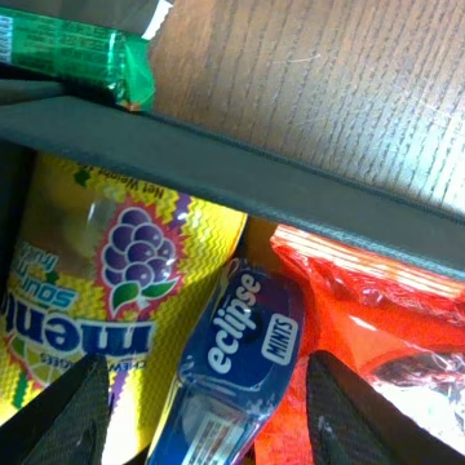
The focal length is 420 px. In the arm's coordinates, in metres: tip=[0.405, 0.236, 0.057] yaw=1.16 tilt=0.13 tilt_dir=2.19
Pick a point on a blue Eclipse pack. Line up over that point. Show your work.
Blue Eclipse pack: pixel (239, 355)
Spot straight below the gripper: (202, 384)
Gap right in the picture ≈ 0.008 m
Gap up in the picture ≈ 0.010 m
Picture right, in the arm's axes = (cos(yaw), sin(yaw)) = (cos(1.16), sin(1.16)) = (0.399, 0.917)
Picture up, in the arm's axes = (-sin(yaw), cos(yaw)) = (-0.917, 0.399)
Move = gap right × picture right + gap up × picture up = 0.008 × (0.399, 0.917) + 0.010 × (-0.917, 0.399) = (-0.006, 0.011) m
Target = tip + move = (0.405, 0.236) + (-0.006, 0.011) = (0.399, 0.247) m
Length of the move = √((-0.006)² + 0.011²) = 0.013 m
Lined up already (within 0.02 m)? 0.013 < 0.02, so yes
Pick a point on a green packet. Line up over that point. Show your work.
Green packet: pixel (93, 56)
Spot straight below the gripper: (202, 384)
Gap right in the picture ≈ -0.028 m
Gap up in the picture ≈ 0.073 m
Picture right, in the arm's axes = (cos(yaw), sin(yaw)) = (cos(1.16), sin(1.16)) = (0.399, 0.917)
Picture up, in the arm's axes = (-sin(yaw), cos(yaw)) = (-0.917, 0.399)
Move = gap right × picture right + gap up × picture up = -0.028 × (0.399, 0.917) + 0.073 × (-0.917, 0.399) = (-0.078, 0.003) m
Target = tip + move = (0.405, 0.236) + (-0.078, 0.003) = (0.327, 0.239) m
Length of the move = √((-0.078)² + 0.003²) = 0.078 m
Lined up already (within 0.02 m)? 0.078 ≥ 0.02, so no
